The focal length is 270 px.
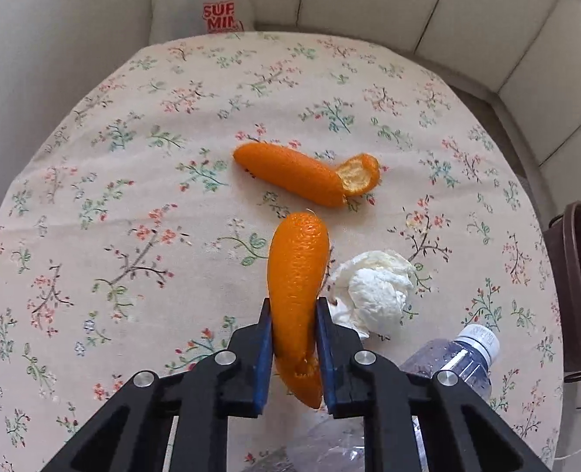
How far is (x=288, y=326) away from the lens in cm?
9.9

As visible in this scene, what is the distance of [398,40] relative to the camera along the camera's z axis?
0.663 metres

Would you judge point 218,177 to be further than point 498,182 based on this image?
No

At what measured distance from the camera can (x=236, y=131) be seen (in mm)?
211

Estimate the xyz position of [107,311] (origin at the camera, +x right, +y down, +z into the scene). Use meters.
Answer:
(-0.119, 0.048, 0.140)

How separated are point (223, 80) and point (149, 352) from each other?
0.839 ft

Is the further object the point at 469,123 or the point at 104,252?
the point at 469,123

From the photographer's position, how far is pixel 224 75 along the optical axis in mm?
245

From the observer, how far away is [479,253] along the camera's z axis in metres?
0.188

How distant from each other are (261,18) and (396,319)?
2.972ft

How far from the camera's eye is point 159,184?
7.16 inches

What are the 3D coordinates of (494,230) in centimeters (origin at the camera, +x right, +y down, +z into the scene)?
(19.3, -0.6, 20.1)

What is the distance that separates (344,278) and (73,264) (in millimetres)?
189

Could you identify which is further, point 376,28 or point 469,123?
point 376,28

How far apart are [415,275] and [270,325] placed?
0.121 meters

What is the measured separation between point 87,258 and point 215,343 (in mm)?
113

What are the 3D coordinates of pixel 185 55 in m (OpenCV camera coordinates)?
(-0.133, -0.228, 0.262)

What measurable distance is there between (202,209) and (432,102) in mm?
294

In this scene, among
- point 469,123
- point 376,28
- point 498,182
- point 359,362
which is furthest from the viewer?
point 376,28

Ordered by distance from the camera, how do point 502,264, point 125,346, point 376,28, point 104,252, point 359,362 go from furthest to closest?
point 376,28, point 502,264, point 104,252, point 125,346, point 359,362

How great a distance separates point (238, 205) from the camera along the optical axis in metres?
0.181

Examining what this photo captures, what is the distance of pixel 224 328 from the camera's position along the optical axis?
0.148m

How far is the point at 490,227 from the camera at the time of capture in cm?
20.2
